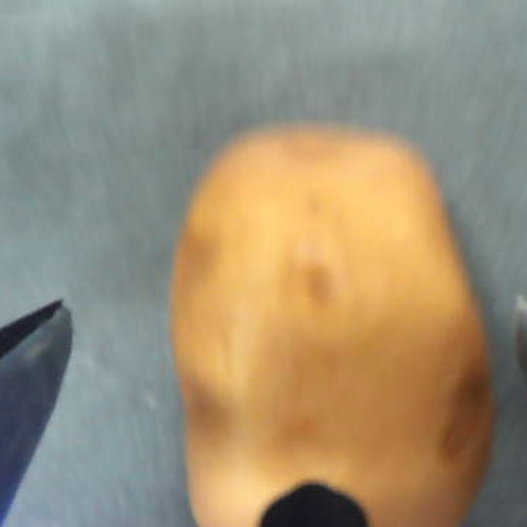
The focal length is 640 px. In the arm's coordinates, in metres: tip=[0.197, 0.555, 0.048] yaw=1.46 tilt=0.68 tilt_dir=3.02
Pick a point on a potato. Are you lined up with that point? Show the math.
Potato: at (330, 324)
Where the gripper would land if lowered straight down: (304, 317)
Gap right in the picture ≈ 0.003 m
Gap up in the picture ≈ -0.004 m
Picture right, in the arm's axes = (cos(yaw), sin(yaw)) = (cos(1.46), sin(1.46)) = (0.111, 0.994)
Picture up, in the arm's axes = (-sin(yaw), cos(yaw)) = (-0.994, 0.111)
Move = gap right · picture right + gap up · picture up = 0.003 · (0.111, 0.994) + (-0.004) · (-0.994, 0.111) = (0.004, 0.003) m
Goal = tip + move = (0.197, 0.555) + (0.004, 0.003) = (0.201, 0.558) m
Length of the move = √(0.004² + 0.003²) = 0.005 m
Lined up (within 0.02 m)? 0.005 < 0.02, so yes
